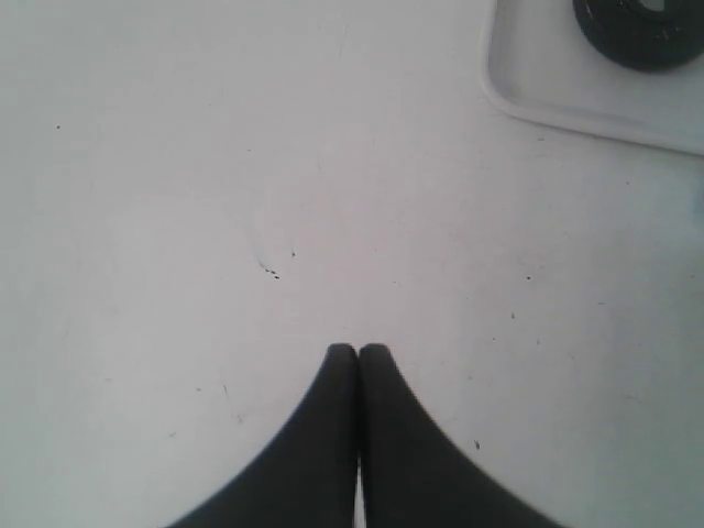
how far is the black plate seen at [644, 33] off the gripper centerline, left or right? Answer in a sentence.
The off-center distance of the black plate seen at [644, 33] from the gripper centerline is 177 mm to the right.
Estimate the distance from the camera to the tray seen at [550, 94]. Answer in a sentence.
Seen from the camera, the tray seen at [550, 94] lies at a depth of 341 mm.
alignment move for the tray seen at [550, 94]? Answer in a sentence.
Pointing the fingers straight at the tray seen at [550, 94] calls for a shift of 123 mm to the right and 38 mm up.
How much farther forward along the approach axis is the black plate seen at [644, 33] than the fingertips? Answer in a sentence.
The remaining forward travel before the fingers are even with the black plate seen at [644, 33] is 254 mm.
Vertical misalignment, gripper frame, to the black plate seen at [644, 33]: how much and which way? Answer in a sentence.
In the gripper frame, the black plate seen at [644, 33]'s up/down displacement from the approach line is 73 mm up.
